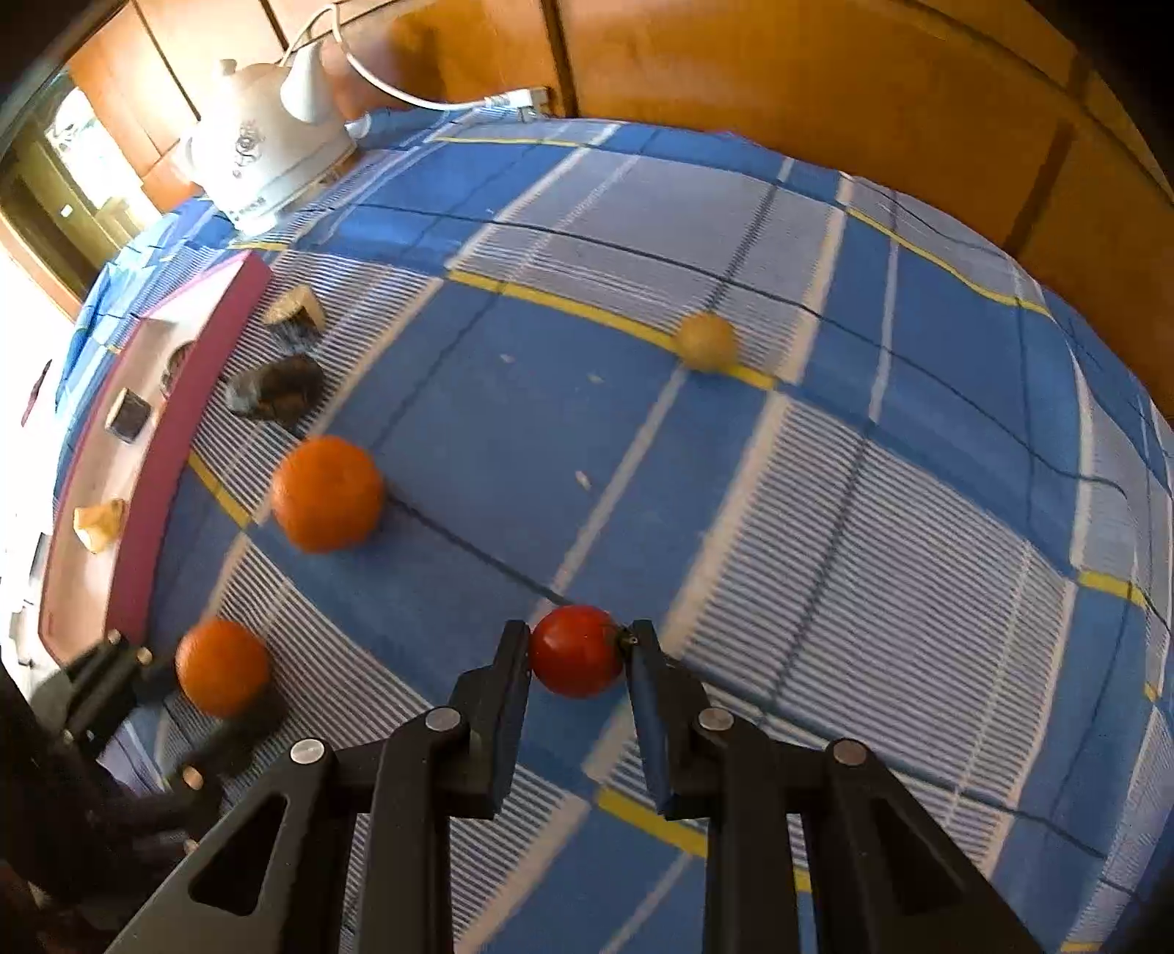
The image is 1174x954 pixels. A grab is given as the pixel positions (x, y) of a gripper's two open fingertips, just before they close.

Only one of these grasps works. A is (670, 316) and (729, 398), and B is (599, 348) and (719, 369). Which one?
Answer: A

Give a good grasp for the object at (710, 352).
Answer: [[646, 341], [765, 364]]

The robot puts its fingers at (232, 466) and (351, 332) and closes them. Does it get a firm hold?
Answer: Yes

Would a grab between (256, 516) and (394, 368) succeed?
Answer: No

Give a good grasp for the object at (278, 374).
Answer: [[242, 430], [348, 361]]

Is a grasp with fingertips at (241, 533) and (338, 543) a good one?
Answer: No

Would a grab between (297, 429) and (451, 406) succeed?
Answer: No

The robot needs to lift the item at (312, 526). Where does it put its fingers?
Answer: [[309, 583], [390, 437]]

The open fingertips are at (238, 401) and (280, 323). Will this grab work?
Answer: No

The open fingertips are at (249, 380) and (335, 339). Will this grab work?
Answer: No

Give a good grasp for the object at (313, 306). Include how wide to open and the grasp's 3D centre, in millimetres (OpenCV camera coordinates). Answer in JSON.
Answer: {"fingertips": [[266, 356], [336, 288]], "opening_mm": 54, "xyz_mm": [-153, -105, 198]}

